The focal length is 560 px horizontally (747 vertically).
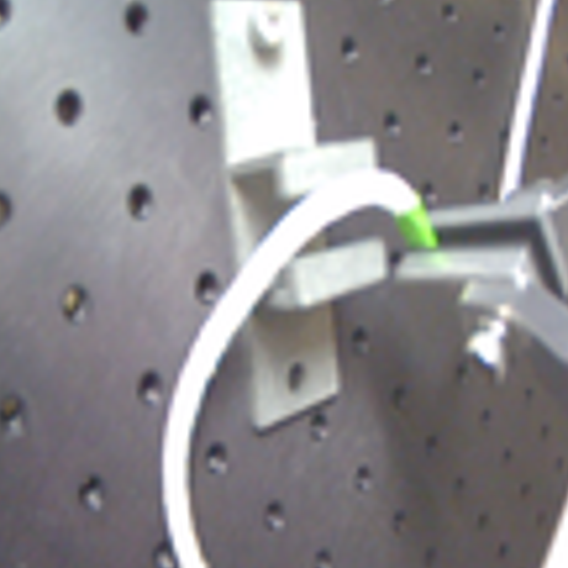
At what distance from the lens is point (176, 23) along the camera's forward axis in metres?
0.137

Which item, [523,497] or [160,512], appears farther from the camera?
[523,497]

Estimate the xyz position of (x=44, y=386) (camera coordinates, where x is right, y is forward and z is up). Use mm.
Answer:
(-56, 122, -18)

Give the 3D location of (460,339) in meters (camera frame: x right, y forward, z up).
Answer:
(0.068, 0.206, -0.016)

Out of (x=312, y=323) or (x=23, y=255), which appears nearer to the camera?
(x=23, y=255)

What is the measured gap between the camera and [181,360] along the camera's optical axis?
142 mm

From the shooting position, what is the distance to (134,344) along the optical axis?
0.440 feet

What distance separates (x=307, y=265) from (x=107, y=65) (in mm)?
61

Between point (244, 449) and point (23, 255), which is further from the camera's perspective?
point (244, 449)

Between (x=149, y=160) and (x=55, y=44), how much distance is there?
0.107ft

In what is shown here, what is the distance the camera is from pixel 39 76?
118 mm

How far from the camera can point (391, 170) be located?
182mm

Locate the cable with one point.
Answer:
(265, 286)

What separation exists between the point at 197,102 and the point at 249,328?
0.049 meters

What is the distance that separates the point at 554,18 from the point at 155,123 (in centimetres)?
21.8

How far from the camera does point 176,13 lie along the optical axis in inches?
5.41

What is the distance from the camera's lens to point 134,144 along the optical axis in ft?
0.435

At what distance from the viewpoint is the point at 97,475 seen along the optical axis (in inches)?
5.15
